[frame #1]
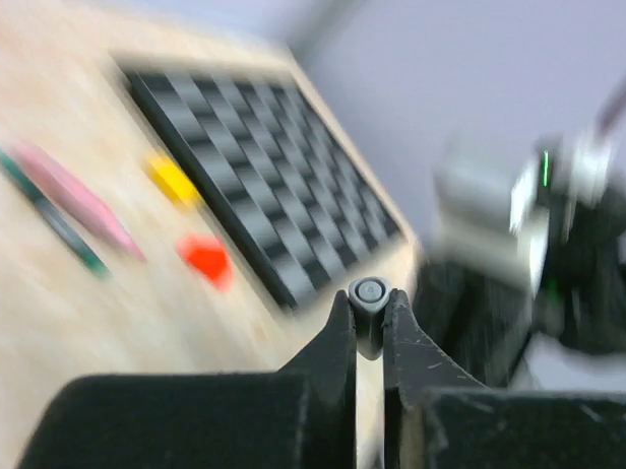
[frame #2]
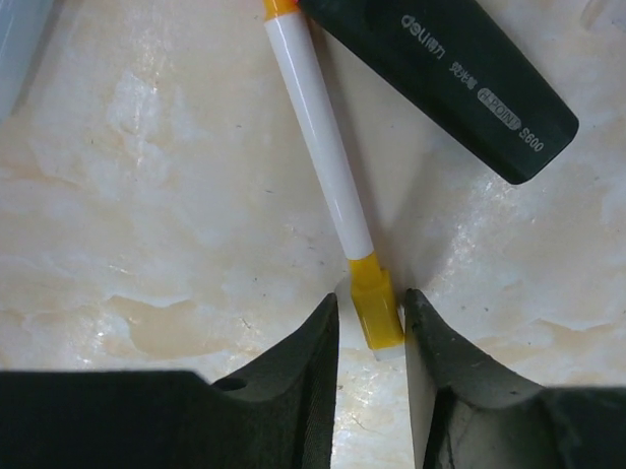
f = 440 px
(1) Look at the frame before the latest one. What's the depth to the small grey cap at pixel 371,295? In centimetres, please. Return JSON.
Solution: {"estimate_cm": 13.4}
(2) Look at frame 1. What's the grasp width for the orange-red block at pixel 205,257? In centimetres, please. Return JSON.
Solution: {"estimate_cm": 3.2}
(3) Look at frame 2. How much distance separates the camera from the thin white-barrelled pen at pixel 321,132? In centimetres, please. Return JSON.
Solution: {"estimate_cm": 11.6}
